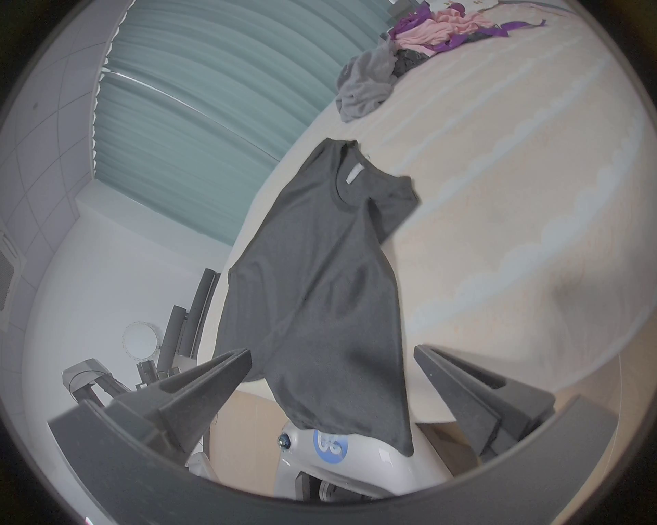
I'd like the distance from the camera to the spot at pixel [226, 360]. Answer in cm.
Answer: Around 7.3 centimeters.
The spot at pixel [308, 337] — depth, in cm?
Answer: Around 15.9 centimeters.
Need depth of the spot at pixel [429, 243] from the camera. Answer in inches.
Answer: Around 4.5 inches.
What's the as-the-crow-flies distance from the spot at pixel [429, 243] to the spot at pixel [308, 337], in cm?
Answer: Around 13.1 centimeters.
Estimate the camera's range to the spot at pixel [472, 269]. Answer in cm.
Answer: Around 8.5 centimeters.
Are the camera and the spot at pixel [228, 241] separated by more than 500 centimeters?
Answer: No.
